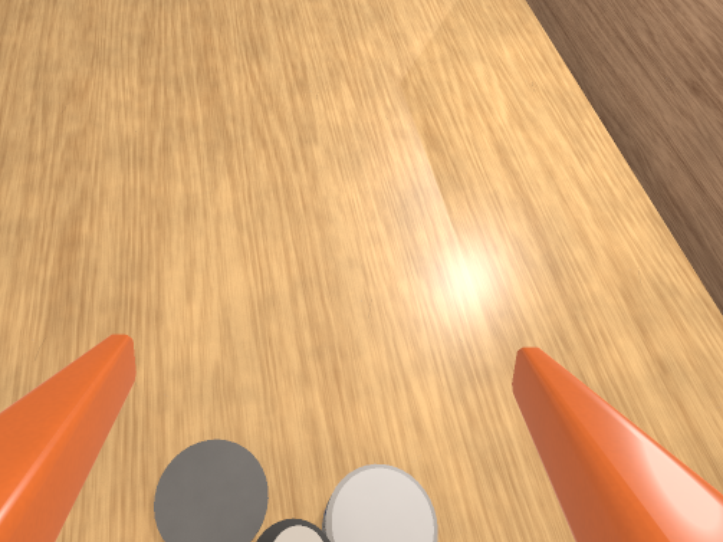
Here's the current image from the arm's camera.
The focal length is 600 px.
In the wrist view, how should the gripper be shifted to sit in line with the coaster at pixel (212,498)?
[A] left by 9.4 cm, then up by 30.7 cm
[B] right by 9.4 cm, then up by 30.7 cm
[C] right by 9.4 cm, then down by 30.7 cm
[D] left by 9.4 cm, then down by 30.7 cm
D
How far is the can displaced sideways from the gripper fingers?
[A] right by 3.7 cm
[B] left by 3.7 cm
A
right of the claw: point (368,409)?
[A] Yes
[B] No
A
Point (371,513) within 16 cm of the fingers' ends?
[A] Yes
[B] No
B
What's the forward offset of the can from the fingertips along the tool axis?
[A] 24.4 cm
[B] 52.8 cm
A
How much more forward travel do the fingers need to be level with the coaster?
[A] 26.3 cm
[B] 17.2 cm
A
How far should the fingers shift up or down, in the wrist frame, to be in line with the can?
[A] up by 30.0 cm
[B] down by 30.0 cm
B
